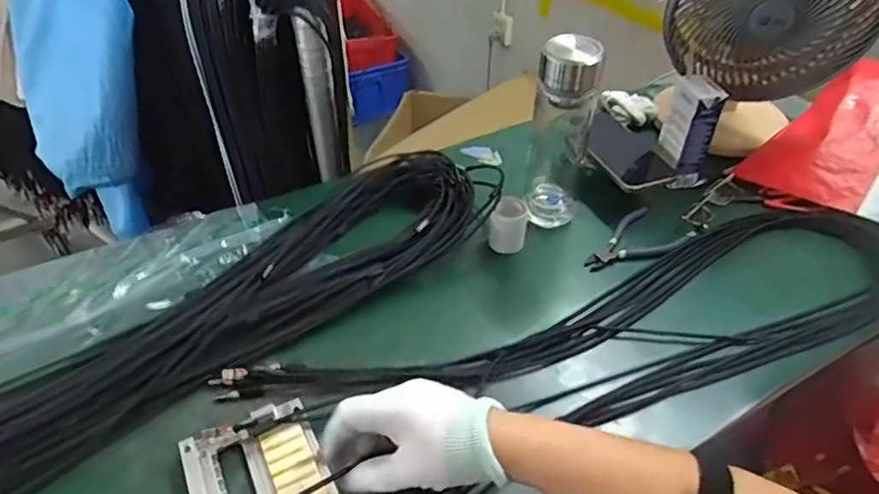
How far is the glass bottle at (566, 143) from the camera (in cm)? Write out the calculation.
Edge pixels: (576, 33), (544, 227)
Actual size ~ 22.4 cm
Apparent size = sqrt((576 - 544)**2 + (227 - 33)**2) = 197 px
Focal length ~ 570 px
Distance from the camera = focal length * actual size / apparent size = 570 * 22.4 / 197 = 64.8 cm
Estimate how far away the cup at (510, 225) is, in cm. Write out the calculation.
Edge pixels: (507, 195), (507, 254)
Actual size ~ 6.7 cm
Apparent size = 254 - 195 = 59 px
Distance from the camera = focal length * actual size / apparent size = 570 * 6.7 / 59 = 64.7 cm
